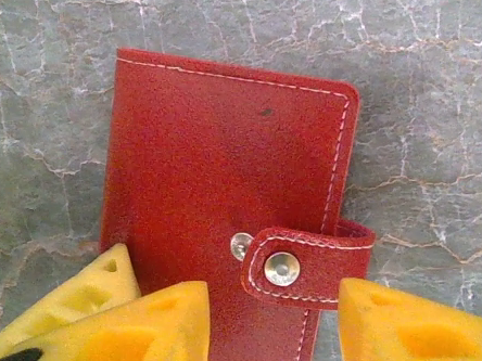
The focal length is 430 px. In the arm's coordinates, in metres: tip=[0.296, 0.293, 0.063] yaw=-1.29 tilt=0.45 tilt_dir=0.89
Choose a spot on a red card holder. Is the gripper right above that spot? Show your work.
Red card holder: at (224, 150)
Spot straight below the gripper: (292, 264)
Gap right in the picture ≈ -0.022 m
Gap up in the picture ≈ 0.029 m
Picture right, in the arm's axes = (cos(yaw), sin(yaw)) = (cos(-1.29), sin(-1.29)) = (0.277, -0.961)
Picture up, in the arm's axes = (-sin(yaw), cos(yaw)) = (0.961, 0.277)
Move = gap right × picture right + gap up × picture up = -0.022 × (0.277, -0.961) + 0.029 × (0.961, 0.277) = (0.022, 0.029) m
New position = tip + move = (0.296, 0.293) + (0.022, 0.029) = (0.318, 0.322) m
Length of the move = √(0.022² + 0.029²) = 0.036 m
Lined up (within 0.02 m)? 0.036 ≥ 0.02, so no
